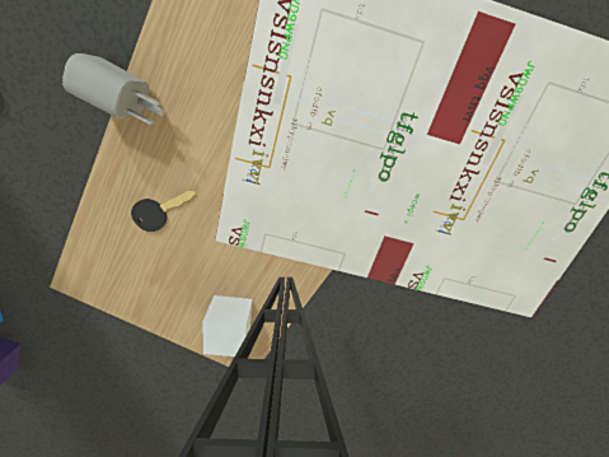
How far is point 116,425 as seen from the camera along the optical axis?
13.61 inches

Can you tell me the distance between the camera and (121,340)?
29.7cm

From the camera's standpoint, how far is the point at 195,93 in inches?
8.32

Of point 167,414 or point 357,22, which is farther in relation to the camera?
point 167,414

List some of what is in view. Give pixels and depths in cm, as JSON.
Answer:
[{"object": "block", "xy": [226, 325], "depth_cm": 24.7}, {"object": "key", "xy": [155, 211], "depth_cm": 24.2}, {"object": "charger", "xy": [108, 87], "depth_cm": 17.5}]

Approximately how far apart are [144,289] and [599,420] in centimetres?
50.1

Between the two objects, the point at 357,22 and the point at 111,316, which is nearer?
the point at 357,22

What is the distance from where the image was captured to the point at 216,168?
0.232 m

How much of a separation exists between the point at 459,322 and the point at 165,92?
12.37 inches

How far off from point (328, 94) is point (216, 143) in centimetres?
8.8

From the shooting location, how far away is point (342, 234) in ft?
0.837

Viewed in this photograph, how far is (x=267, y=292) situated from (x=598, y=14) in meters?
0.302

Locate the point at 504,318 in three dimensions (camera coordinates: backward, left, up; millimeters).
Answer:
(-292, -186, -84)

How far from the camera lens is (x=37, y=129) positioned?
0.219 meters

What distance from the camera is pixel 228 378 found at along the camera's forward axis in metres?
0.098

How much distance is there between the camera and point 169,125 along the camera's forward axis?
21.9 centimetres

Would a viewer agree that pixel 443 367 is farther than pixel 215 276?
Yes

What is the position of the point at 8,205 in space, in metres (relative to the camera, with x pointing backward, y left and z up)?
(-0.242, 0.239, 0.019)
